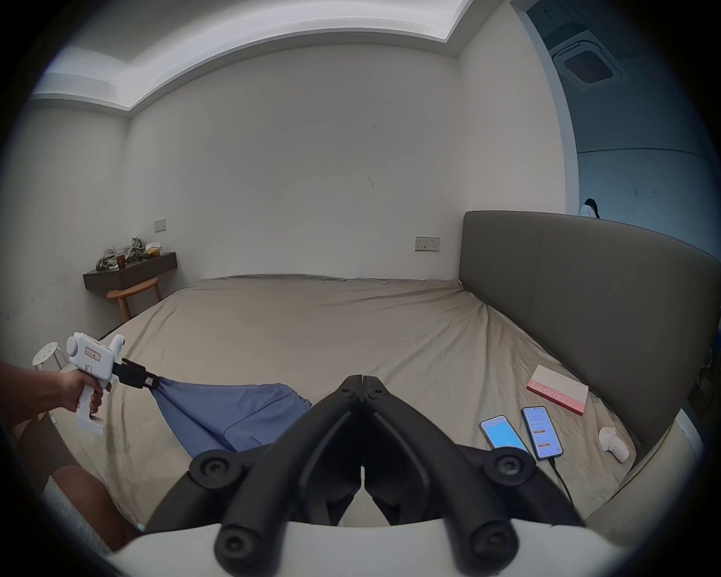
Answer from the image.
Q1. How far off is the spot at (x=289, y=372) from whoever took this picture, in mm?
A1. 554

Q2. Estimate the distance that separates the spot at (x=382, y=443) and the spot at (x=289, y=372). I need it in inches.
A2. 21.8

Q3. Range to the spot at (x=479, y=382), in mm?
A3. 498

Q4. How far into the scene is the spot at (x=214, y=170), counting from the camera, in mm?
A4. 1174

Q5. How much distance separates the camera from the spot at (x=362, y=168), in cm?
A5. 122.4

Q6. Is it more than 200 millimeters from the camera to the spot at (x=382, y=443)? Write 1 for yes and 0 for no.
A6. 0

